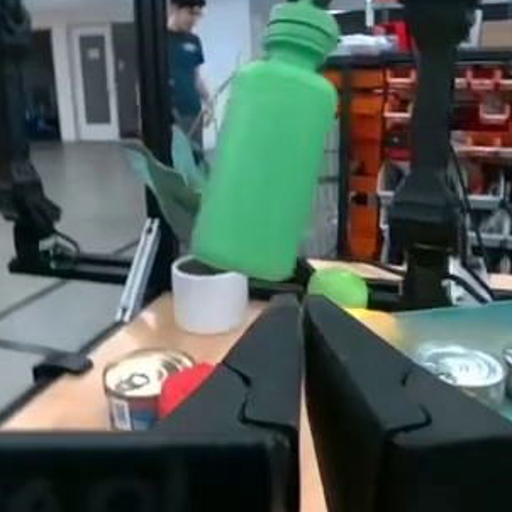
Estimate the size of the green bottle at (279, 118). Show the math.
True size ≈ 19.2 cm
Endpoints: (239, 272), (311, 0)
Size in pixels = √((311 - 239)² + (272 - 0)²) = 281 px
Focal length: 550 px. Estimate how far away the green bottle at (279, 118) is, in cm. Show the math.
Depth = focal length · true size / size in pixels = 550 · 19.2 / 281 = 37.6 cm
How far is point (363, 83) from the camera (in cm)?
276.8
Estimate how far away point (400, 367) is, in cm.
7.3
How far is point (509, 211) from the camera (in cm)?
216.2
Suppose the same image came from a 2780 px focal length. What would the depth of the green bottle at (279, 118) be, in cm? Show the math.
Depth = focal length · true size / size in pixels = 2780 · 19.2 / 281 = 190.0 cm
